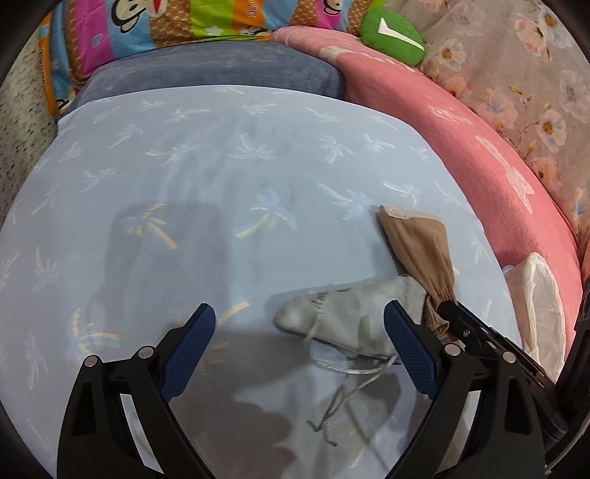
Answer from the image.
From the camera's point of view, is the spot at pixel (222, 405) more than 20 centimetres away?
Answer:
No.
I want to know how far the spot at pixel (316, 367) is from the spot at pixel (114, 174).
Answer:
Roughly 23.6 centimetres.
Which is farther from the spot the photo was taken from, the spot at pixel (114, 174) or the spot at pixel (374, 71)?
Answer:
My answer is the spot at pixel (374, 71).
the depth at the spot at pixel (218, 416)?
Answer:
The spot at pixel (218, 416) sits about 9.1 centimetres away.
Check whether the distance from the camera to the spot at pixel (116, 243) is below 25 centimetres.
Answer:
Yes.
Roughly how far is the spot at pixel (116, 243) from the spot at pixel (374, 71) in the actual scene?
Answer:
63.0 centimetres
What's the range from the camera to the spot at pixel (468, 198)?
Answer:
I'd estimate 35.9 centimetres.
